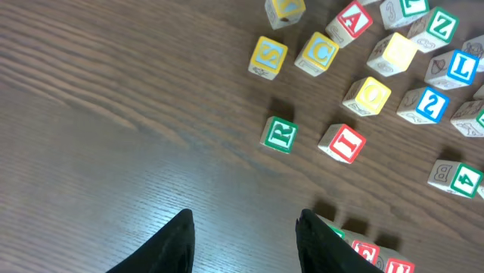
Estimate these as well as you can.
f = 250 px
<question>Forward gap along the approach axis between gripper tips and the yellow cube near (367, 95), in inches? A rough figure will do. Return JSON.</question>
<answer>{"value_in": 7}</answer>
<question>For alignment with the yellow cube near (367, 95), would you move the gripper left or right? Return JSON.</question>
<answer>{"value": "right"}</answer>
